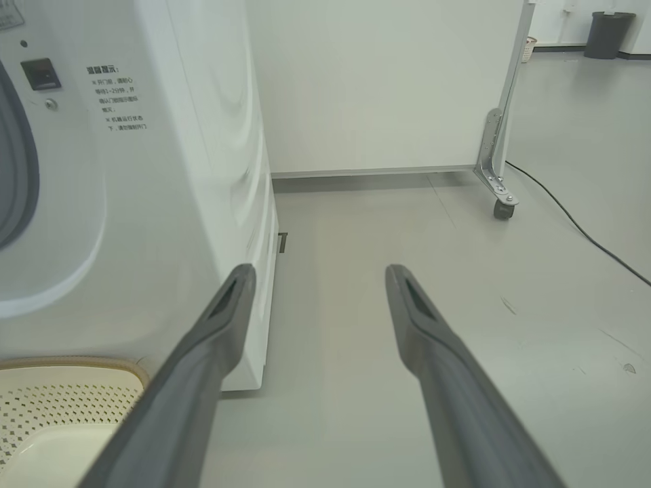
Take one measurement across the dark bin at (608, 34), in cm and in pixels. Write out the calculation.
Real span: about 26.0 cm
Edges: (590, 31), (624, 38)
Span in pixels = sqrt((624 - 590)^2 + (38 - 31)^2) = 35 px
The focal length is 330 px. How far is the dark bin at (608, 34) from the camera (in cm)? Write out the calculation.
Distance from the camera = focal length * real span / span in pixels = 330 * 26.0 / 35 = 245.1 cm
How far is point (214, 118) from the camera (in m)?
0.35
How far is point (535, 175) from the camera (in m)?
1.01
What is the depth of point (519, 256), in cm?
73.3
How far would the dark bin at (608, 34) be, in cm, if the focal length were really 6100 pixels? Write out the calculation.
Distance from the camera = focal length * real span / span in pixels = 6100 * 26.0 / 35 = 4531.4 cm
